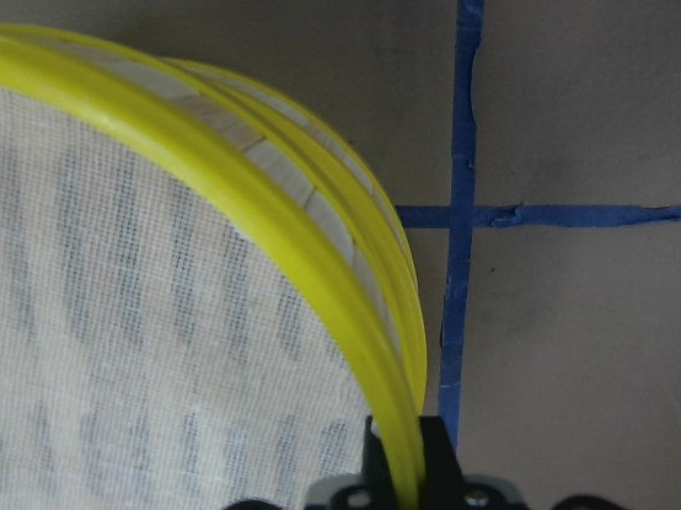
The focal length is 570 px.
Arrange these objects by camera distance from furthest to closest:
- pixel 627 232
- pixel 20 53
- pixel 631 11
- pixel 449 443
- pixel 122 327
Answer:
pixel 627 232 → pixel 631 11 → pixel 122 327 → pixel 449 443 → pixel 20 53

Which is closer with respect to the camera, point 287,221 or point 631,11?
point 287,221

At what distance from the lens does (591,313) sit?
0.844 ft

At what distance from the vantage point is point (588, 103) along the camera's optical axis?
8.97 inches

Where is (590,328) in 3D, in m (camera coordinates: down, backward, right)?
(0.034, -0.260, 0.115)

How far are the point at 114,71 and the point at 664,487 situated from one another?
12.34 inches

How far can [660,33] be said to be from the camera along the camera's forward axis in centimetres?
21.8

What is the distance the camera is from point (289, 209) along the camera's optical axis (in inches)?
4.17

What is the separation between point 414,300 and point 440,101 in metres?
0.082

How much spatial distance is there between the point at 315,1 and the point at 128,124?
0.147 m

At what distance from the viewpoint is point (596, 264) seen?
250mm

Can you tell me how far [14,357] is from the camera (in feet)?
0.554

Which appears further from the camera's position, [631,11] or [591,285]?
[591,285]

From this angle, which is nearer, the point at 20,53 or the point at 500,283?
the point at 20,53

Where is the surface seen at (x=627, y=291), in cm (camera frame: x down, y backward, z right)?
(1.7, -25.3, 12.9)

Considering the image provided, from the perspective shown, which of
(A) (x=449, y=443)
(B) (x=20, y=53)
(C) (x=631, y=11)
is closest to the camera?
(B) (x=20, y=53)

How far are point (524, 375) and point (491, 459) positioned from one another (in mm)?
49

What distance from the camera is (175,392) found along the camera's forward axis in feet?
0.547

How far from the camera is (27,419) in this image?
176 millimetres

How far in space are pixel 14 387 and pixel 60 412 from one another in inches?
0.60

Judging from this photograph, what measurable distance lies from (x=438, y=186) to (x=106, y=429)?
0.505ft

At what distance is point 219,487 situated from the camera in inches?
6.96

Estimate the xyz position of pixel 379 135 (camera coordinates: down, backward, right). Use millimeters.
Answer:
(-50, -237, 16)
